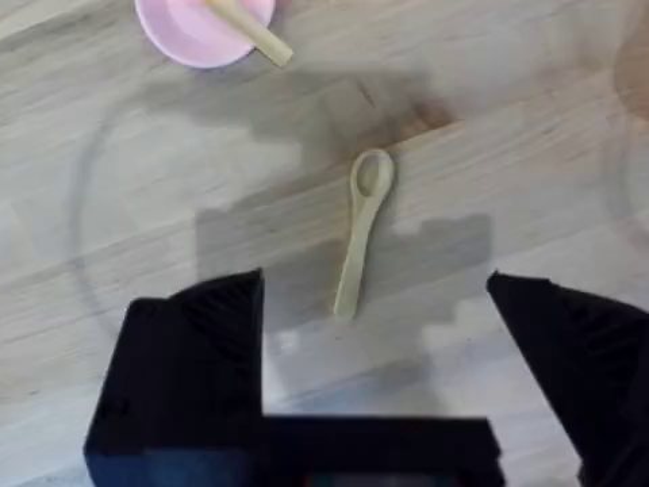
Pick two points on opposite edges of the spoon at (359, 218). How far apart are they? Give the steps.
Real size ≈ 10.5 cm
Endpoints: (334, 309), (379, 149)
Size in pixels = sqrt((379 - 334)^2 + (309 - 149)^2) = 166 px
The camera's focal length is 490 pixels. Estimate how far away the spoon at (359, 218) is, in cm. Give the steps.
Distance from the camera = focal length * real size / size in pixels = 490 * 10.5 / 166 = 31.0 cm
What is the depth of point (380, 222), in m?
0.310
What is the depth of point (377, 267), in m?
0.316
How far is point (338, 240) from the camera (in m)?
0.313
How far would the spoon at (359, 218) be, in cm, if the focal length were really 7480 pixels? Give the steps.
Distance from the camera = focal length * real size / size in pixels = 7480 * 10.5 / 166 = 473.1 cm
